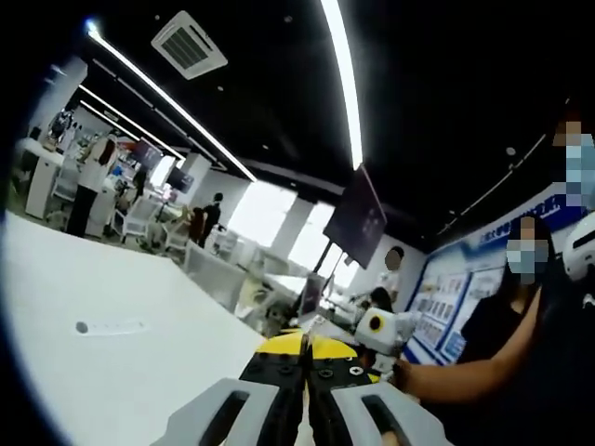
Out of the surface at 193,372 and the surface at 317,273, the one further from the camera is the surface at 317,273.
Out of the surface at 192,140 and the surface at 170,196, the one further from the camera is the surface at 192,140.
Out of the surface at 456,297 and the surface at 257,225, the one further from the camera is the surface at 257,225.
